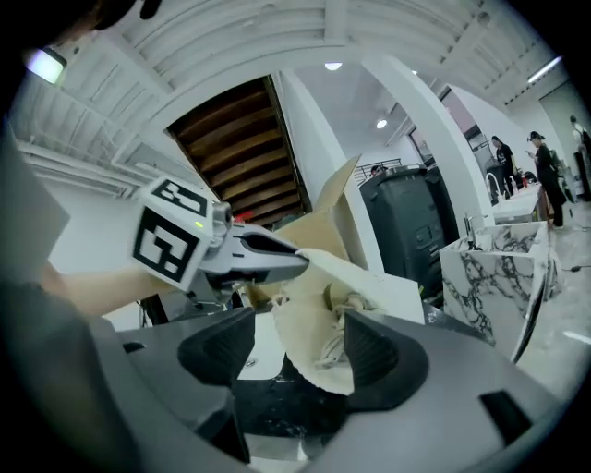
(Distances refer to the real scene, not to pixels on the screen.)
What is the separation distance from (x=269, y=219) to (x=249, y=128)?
157.6 cm

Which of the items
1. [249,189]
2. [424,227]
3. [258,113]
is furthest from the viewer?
[249,189]

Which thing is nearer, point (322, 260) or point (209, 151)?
point (322, 260)

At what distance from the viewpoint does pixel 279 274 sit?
0.512 ft

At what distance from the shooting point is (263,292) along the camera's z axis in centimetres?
57.5

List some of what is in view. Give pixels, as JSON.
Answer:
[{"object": "cream cloth bag", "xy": [309, 319]}]

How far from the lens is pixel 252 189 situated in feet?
6.902

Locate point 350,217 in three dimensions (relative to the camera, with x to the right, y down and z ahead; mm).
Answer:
(302, -133, 784)

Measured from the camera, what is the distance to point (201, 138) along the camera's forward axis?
4.191ft

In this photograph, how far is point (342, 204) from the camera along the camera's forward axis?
831mm

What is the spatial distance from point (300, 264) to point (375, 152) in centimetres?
729.4

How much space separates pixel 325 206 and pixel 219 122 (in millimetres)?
1708

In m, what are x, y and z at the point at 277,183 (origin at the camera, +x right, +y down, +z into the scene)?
(-0.350, -0.924, 2.152)

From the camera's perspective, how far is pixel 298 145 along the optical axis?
5.335ft

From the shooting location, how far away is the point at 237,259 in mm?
135

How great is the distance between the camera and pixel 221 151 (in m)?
1.507

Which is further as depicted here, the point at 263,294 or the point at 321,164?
the point at 321,164

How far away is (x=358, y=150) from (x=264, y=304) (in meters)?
6.786
